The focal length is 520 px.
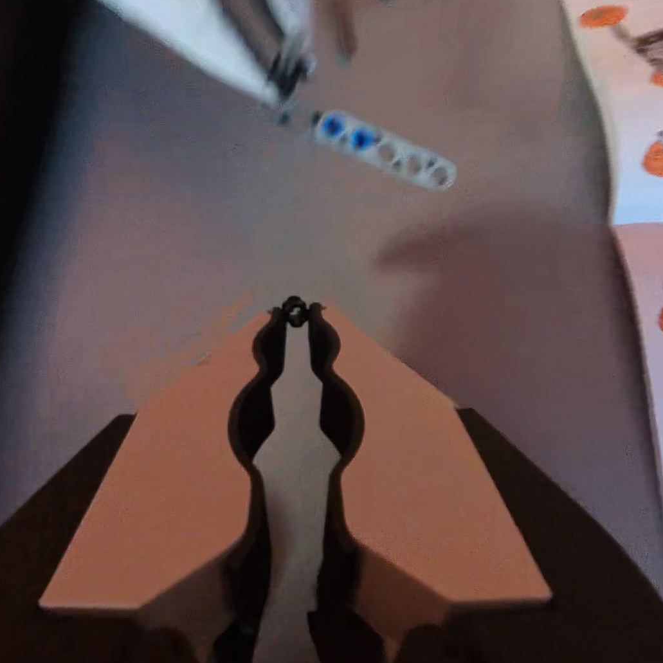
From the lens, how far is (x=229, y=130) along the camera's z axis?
0.699 ft

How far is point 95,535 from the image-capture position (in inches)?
2.74

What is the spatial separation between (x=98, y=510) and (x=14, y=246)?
16.0 cm

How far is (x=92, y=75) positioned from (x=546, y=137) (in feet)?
0.636

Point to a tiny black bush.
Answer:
(293,314)

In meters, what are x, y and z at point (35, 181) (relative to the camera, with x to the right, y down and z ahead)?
(-0.123, -0.061, 0.209)

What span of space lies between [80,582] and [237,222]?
5.99 inches

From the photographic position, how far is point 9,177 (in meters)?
0.197

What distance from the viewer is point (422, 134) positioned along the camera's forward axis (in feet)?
0.665

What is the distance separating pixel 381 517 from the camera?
7.4 centimetres

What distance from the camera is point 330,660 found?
14.1 centimetres

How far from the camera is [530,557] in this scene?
0.070 m

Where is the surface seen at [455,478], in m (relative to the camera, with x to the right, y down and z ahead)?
(0.019, 0.024, 0.082)

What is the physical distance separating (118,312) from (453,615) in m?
0.162

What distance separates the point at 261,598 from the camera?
0.146m
